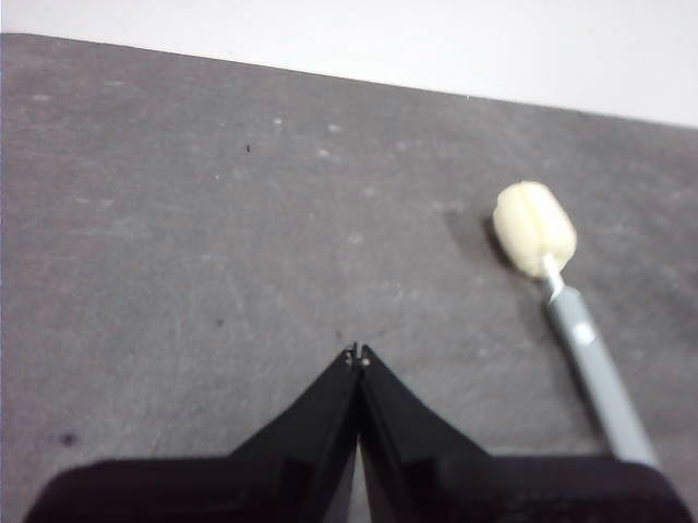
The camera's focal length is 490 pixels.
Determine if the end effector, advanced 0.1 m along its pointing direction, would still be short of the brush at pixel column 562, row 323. yes
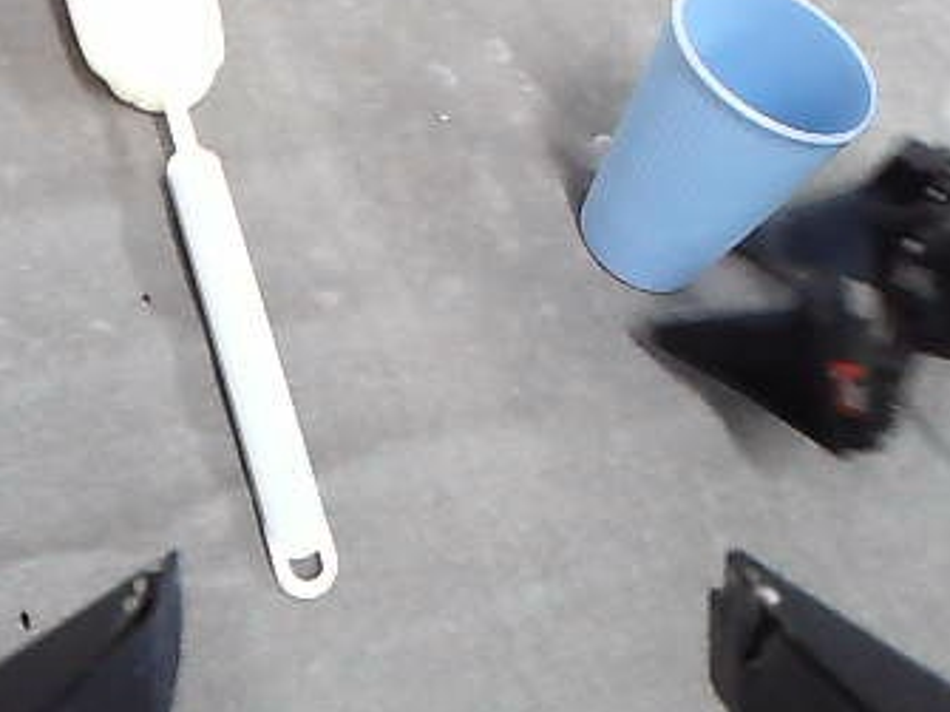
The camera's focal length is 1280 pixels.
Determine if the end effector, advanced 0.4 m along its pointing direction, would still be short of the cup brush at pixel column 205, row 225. no
